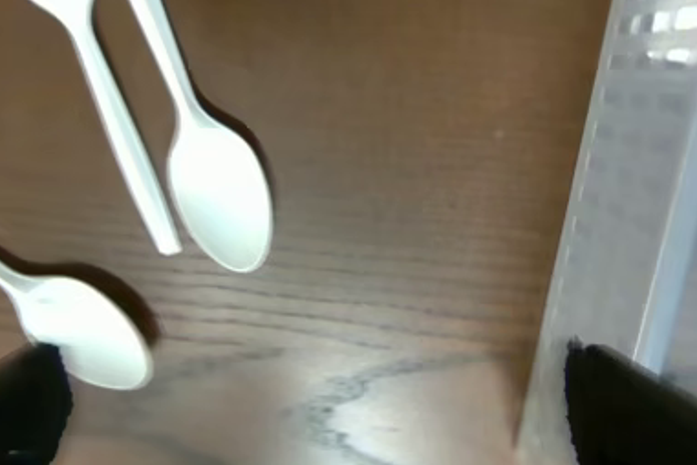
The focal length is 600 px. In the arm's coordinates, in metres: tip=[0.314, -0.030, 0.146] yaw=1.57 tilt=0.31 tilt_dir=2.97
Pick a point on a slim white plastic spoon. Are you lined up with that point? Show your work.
Slim white plastic spoon: pixel (218, 182)
Going straight down, the gripper lands at: (286, 189)
Offset right in the image ≈ -0.027 m
Offset up in the image ≈ 0.005 m
Image right, in the arm's axes = (cos(yaw), sin(yaw)) = (cos(1.57), sin(1.57)) = (0.001, 1.000)
Image up, in the arm's axes = (-sin(yaw), cos(yaw)) = (-1.000, 0.001)
Move = offset right × image right + offset up × image up = -0.027 × (0.001, 1.000) + 0.005 × (-1.000, 0.001) = (-0.005, -0.027) m
New position = tip + move = (0.314, -0.030) + (-0.005, -0.027) = (0.309, -0.057) m
Length of the move = √((-0.005)² + (-0.027)²) = 0.027 m
Lined up (within 0.02 m)? 0.027 ≥ 0.02, so no
